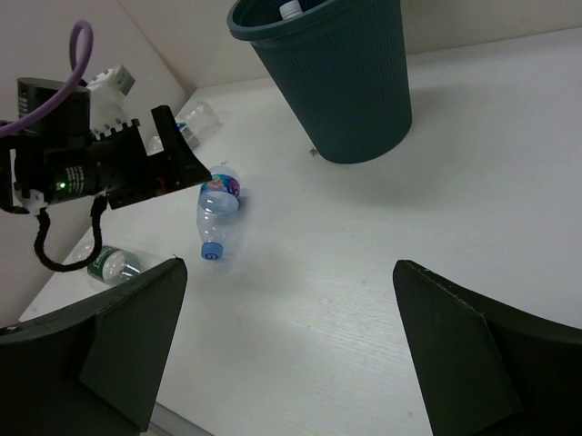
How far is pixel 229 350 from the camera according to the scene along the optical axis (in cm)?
44.5

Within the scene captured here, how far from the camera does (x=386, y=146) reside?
537mm

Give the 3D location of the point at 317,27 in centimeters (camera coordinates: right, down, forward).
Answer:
(3.2, -20.5, 38.6)

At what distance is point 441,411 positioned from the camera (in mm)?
101

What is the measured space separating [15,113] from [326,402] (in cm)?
75.1

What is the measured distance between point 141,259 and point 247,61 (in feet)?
1.725

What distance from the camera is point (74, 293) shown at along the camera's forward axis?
66.2 centimetres

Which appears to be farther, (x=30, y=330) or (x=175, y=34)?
(x=175, y=34)

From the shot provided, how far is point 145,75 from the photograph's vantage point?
2.993 feet

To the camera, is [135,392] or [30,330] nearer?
[30,330]

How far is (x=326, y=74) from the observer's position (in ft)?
1.426

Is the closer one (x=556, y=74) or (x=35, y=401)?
(x=35, y=401)

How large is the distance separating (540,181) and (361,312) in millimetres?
259

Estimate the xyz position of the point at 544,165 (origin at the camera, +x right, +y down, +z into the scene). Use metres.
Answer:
(0.306, -0.061, 0.423)

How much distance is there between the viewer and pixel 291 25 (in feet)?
1.254

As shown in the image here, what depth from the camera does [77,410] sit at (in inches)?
3.05

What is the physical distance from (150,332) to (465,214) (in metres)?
0.406

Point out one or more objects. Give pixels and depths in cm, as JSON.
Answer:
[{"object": "bin", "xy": [341, 82], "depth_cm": 44.2}]
